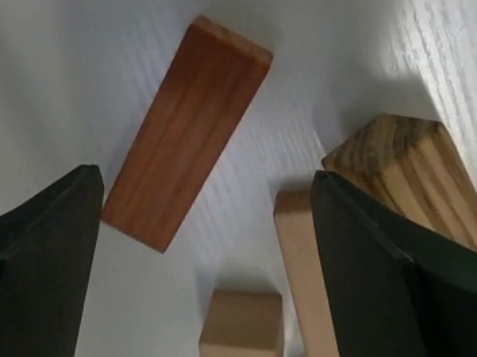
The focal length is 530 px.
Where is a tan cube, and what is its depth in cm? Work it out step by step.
Pixel: (243, 330)
Opposite edges: (199, 344), (282, 350)
Size in pixels = √((282 − 199)² + (350 − 344)²) = 83 px
Physical size ≈ 3.2 cm
Distance from the camera = focal length × physical size ÷ size in pixels = 530 × 3.2 ÷ 83 = 20.4 cm
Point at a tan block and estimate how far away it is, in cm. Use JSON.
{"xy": [293, 219], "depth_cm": 18.9}
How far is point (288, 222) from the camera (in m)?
0.189
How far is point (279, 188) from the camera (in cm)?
20.1
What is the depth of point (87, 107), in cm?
20.4
